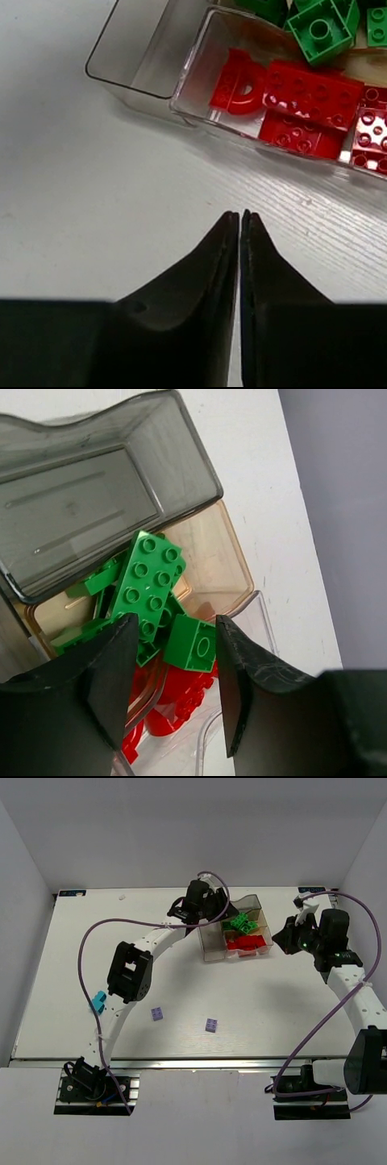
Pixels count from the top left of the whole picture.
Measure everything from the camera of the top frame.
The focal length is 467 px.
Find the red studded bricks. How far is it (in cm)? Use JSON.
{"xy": [313, 98], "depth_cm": 31.1}
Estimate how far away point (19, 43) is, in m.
0.429
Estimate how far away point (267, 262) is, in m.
0.101
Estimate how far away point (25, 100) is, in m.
0.411
